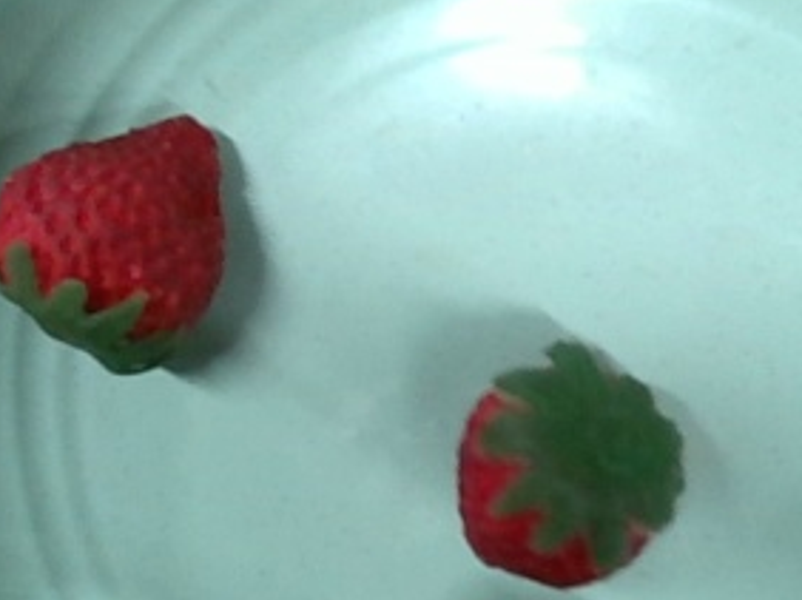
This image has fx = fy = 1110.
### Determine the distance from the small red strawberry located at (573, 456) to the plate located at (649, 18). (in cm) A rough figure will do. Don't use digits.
Six centimetres.

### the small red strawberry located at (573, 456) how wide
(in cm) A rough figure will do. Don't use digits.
Three centimetres.

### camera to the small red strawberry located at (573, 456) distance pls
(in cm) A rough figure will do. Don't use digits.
Fourteen centimetres.

